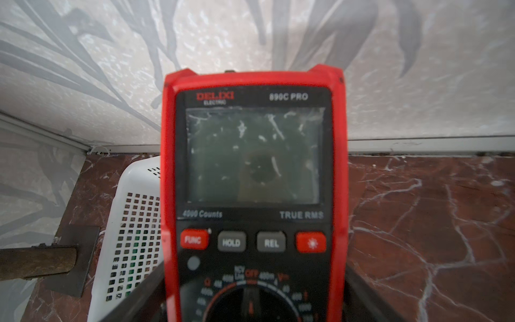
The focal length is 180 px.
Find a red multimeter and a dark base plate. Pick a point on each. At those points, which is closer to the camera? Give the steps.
Red multimeter: pixel (254, 189), depth ≈ 7.5 cm
Dark base plate: pixel (81, 236), depth ≈ 47.5 cm
Comparison: 7.5 < 47.5
Answer: red multimeter
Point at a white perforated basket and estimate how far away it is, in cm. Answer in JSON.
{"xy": [131, 254], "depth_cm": 30.8}
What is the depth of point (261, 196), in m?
0.07
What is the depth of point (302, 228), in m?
0.07
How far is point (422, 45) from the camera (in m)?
0.18
